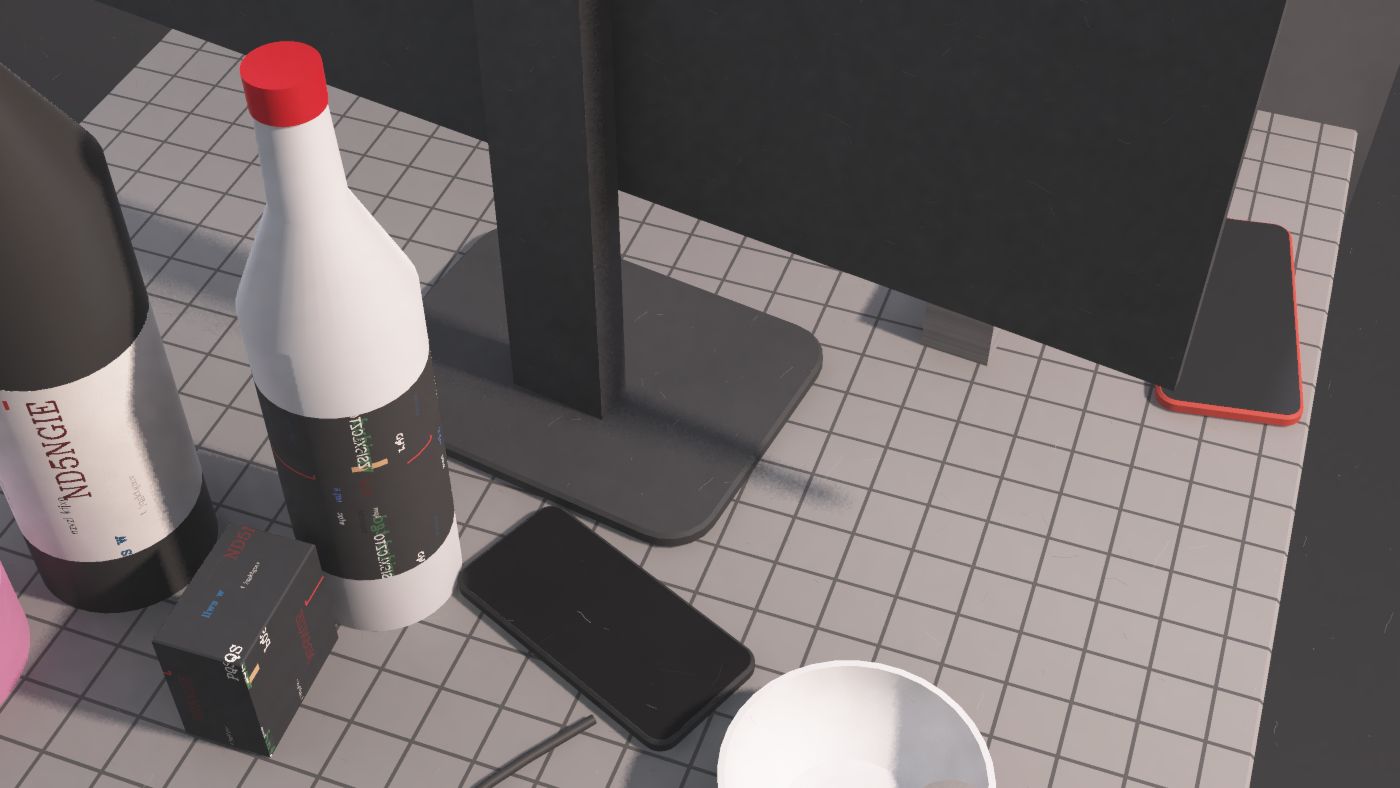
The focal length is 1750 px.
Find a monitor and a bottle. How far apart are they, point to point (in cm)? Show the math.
Monitor: pixel (802, 150), depth ~ 76.2 cm
Bottle: pixel (342, 363), depth ~ 70.8 cm
Offset in the image plane ~ 21.1 cm
Depth offset = 76.2 - 70.8 = 5.4 cm
Total distance = sqrt(offset in the image plane**2 + depth offset**2) = sqrt(21.1**2 + 5.4**2) = 21.8 cm
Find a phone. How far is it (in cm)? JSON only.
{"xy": [607, 627], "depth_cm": 83.0}
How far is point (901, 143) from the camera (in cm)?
73.2
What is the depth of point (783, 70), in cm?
73.8
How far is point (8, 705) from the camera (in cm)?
80.9
